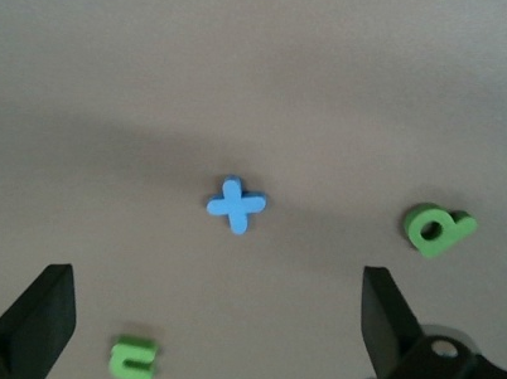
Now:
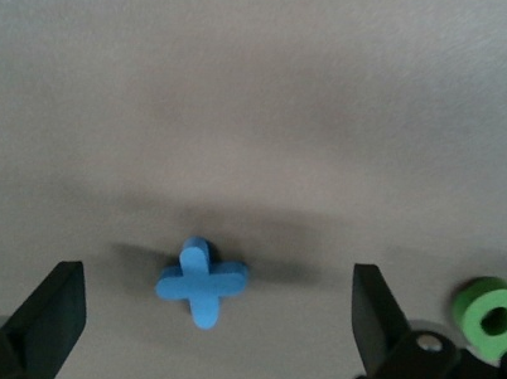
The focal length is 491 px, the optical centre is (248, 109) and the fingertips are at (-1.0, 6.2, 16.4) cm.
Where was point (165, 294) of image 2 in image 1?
[213, 211]
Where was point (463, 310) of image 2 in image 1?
[409, 223]
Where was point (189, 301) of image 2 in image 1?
[228, 216]
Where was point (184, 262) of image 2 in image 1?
[225, 190]
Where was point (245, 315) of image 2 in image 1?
[265, 224]
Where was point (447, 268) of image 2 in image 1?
[399, 196]
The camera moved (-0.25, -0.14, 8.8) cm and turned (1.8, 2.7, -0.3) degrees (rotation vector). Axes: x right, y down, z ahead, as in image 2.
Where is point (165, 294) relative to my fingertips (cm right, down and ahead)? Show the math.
Match in image 1: (213, 211)
Lens distortion: small
With the camera's turn undone = (213, 211) rotated by (-1.8, -2.7, 0.3) degrees = (189, 227)
Shift in y = 227 - 294 = -67 px
Pixels from centre = 227 - 109 = 118 px
Depth = (focal length · move down - pixels from centre · move ahead) / shift = (491 · (-0.14) - 118 · 8.8) / (-67) = (-68.74 - 1038.4) / (-67) = -1107.14 / (-67) = 16.5 cm
Right of the camera = (x - centre x) · depth / focal length = (165 - 248) · 16.5 / 491 = -2.8 cm
Down from the camera = (y - centre y) · depth / focal length = (294 - 109) · 16.5 / 491 = 6.2 cm
Offset = (right, down, depth) - fingertips = (-2.8, 6.2, 16.5) - (-1.0, 6.2, 16.4) = (-1.8, 0.0, 0.1) cm
Between the fingers? yes
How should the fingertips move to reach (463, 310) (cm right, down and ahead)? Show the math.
Match in image 1: (409, 223)
Lens distortion: small
With the camera's turn undone = (409, 223) rotated by (-1.8, -2.7, 0.3) degrees = (384, 238)
Shift in x = 384 - 463 = -79 px
Pixels from centre = 384 - 248 = 136 px
Depth = (focal length · move right - pixels from centre · move ahead) / shift = (491 · (-0.25) - 136 · 8.8) / (-79) = (-122.75 - 1196.8) / (-79) = -1319.55 / (-79) = 16.7 cm
Right of the camera = (x - centre x) · depth / focal length = (463 - 248) · 16.7 / 491 = 7.3 cm
Down from the camera = (y - centre y) · depth / focal length = (310 - 109) · 16.7 / 491 = 6.8 cm
Offset = (right, down, depth) - fingertips = (7.3, 6.8, 16.7) - (-1.0, 6.2, 16.4) = (8.3, 0.6, 0.3) cm
Between the fingers? no
